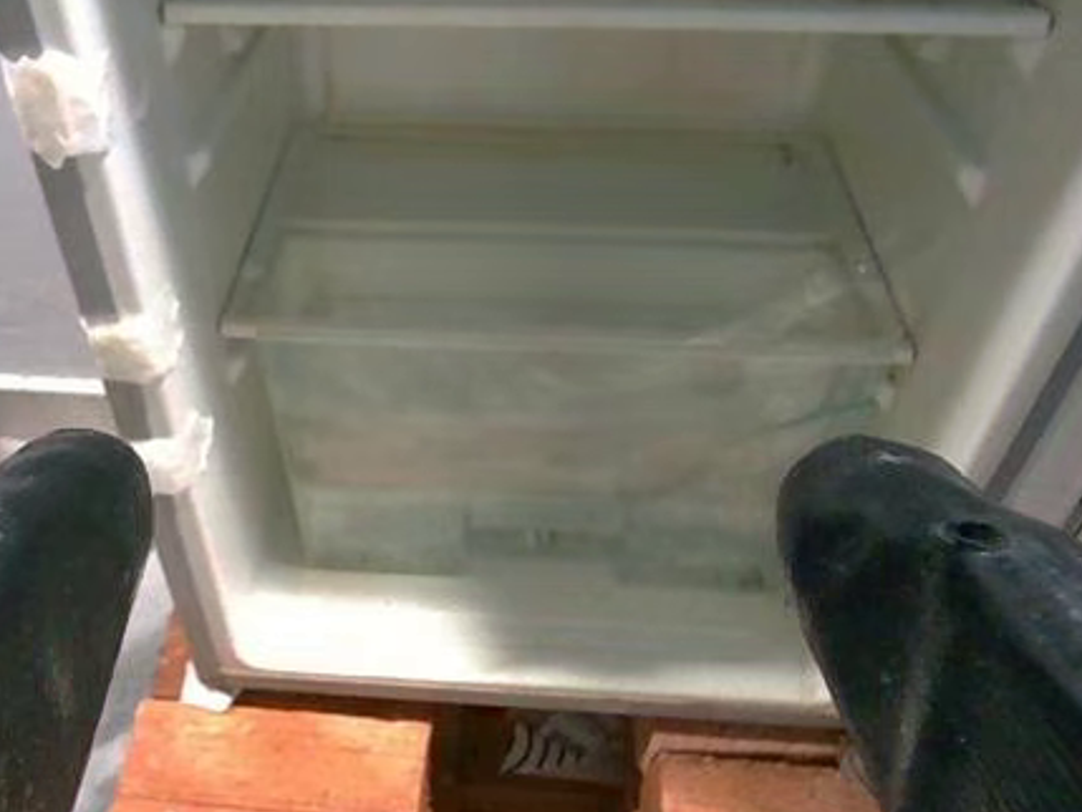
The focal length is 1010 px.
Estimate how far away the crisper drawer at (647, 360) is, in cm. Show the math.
Actual span ~ 35.3 cm
Opposite edges: (257, 352), (893, 366)
Apparent span = sqrt((893 - 257)**2 + (366 - 352)**2) = 636 px
Depth = focal length * actual span / apparent span = 1010 * 35.3 / 636 = 56.1 cm
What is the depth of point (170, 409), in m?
0.506
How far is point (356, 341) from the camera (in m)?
0.573
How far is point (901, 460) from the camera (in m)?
0.090
